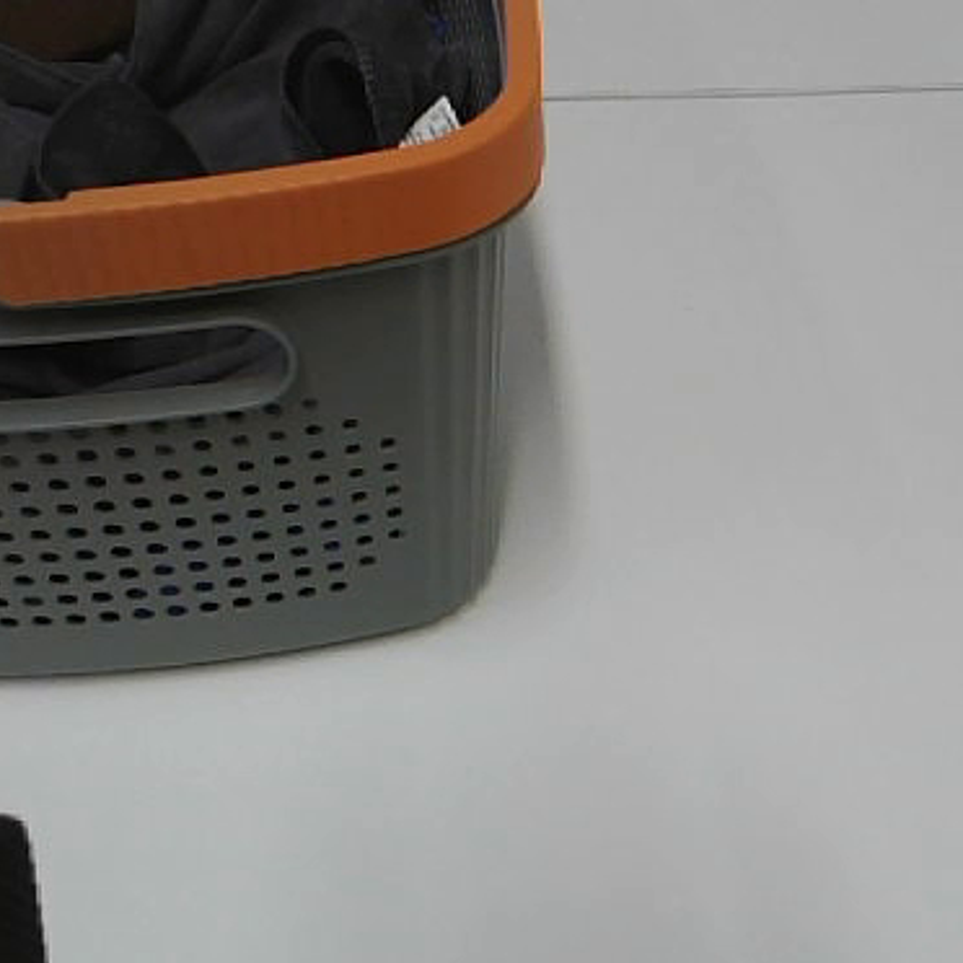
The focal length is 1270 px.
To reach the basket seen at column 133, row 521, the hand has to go left.
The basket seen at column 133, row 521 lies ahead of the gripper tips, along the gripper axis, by 10.2 in.
